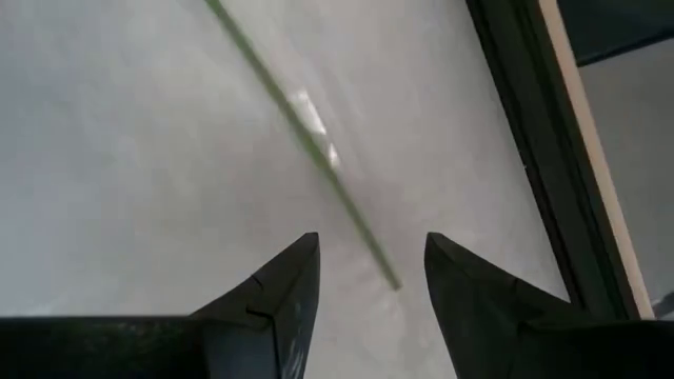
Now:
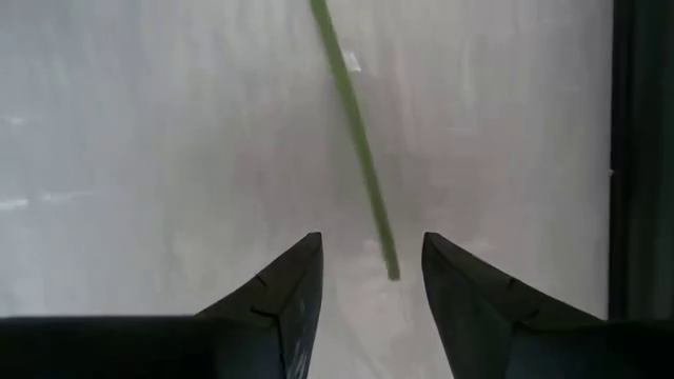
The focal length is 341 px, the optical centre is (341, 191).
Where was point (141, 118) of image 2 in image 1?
[198, 223]
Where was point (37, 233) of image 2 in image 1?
hidden
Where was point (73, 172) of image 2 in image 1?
[153, 278]
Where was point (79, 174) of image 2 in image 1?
[158, 278]
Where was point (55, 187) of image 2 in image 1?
[141, 294]
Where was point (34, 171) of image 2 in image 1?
[123, 285]
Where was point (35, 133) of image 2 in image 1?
[120, 256]
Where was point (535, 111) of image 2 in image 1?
[480, 140]
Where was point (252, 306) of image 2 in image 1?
on the gripper
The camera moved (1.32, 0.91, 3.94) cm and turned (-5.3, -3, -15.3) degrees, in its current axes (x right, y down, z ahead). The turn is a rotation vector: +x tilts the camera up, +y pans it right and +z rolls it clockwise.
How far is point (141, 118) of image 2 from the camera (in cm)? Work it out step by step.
In image 1: (198, 223)
Lens distortion: small
With the camera's turn undone = (198, 223) rotated by (5.3, 3, 15.3) degrees = (219, 156)
Shift in x = 219 − 141 = 78 px
Pixels from centre = 219 − 341 = -122 px
Depth = (focal length × move right − pixels from centre × move ahead) / shift = (341 × 1.32 − (-122) × 3.94) / 78 = (450.12 − (-480.68)) / 78 = 930.8 / 78 = 11.9 cm
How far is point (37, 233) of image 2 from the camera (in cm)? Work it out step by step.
In image 1: hidden, so can't triangulate
Depth by eye ≈ 12.3 cm
